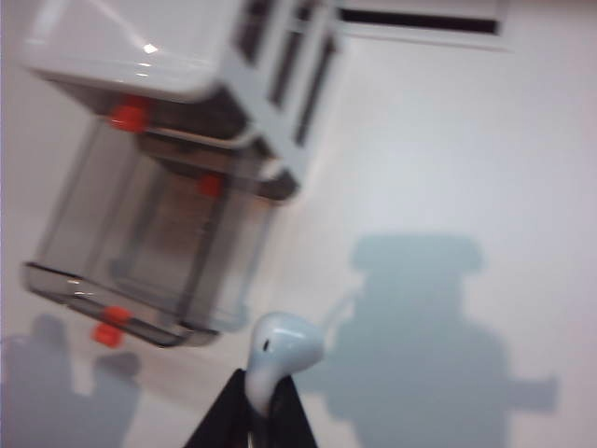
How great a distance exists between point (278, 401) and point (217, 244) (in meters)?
0.180

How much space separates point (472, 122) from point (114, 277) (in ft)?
1.062

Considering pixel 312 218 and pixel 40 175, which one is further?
pixel 40 175

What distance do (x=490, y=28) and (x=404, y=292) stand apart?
0.228m

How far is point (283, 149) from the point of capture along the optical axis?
294 mm

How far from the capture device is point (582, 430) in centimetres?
25.2

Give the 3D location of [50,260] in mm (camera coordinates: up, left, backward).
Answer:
(-26, 171, -289)

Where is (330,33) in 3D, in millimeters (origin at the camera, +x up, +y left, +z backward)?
(149, -21, -335)

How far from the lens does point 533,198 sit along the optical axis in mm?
300

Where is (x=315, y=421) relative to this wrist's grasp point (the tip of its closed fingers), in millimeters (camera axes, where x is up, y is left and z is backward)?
(-99, -17, -197)

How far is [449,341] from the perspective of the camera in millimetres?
286

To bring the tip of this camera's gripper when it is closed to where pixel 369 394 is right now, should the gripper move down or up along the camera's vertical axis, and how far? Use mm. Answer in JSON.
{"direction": "down", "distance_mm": 79}

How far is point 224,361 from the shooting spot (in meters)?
0.322

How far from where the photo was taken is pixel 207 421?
80 millimetres

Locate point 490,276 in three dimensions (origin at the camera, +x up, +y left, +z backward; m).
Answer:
(-0.037, -0.128, -0.292)

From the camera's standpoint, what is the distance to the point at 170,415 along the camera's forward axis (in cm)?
32.0

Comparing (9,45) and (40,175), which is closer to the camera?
(40,175)

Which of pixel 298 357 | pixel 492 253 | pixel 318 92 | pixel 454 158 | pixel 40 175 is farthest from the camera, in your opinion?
pixel 40 175

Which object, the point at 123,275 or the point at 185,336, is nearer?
the point at 185,336

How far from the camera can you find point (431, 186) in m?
0.322

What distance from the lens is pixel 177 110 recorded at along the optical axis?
239mm

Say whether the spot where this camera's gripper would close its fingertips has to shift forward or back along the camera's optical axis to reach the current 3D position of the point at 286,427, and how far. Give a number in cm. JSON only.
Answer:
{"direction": "back", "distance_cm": 1.7}

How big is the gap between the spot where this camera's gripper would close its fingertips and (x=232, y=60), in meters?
0.173

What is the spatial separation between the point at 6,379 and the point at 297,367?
1.278ft

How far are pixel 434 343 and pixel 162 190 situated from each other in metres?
0.262

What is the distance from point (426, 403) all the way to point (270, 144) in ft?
0.647

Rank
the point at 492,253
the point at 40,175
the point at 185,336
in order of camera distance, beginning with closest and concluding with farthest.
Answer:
the point at 185,336
the point at 492,253
the point at 40,175
